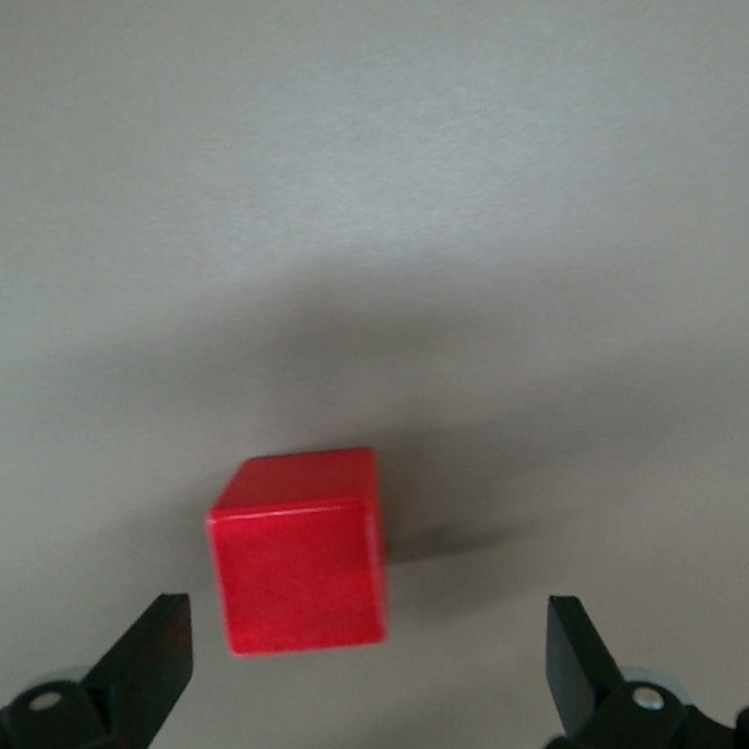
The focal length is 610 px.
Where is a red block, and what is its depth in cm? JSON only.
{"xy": [295, 521], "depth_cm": 19.0}
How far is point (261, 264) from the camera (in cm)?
22.0
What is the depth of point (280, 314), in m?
0.22
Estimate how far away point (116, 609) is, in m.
0.24
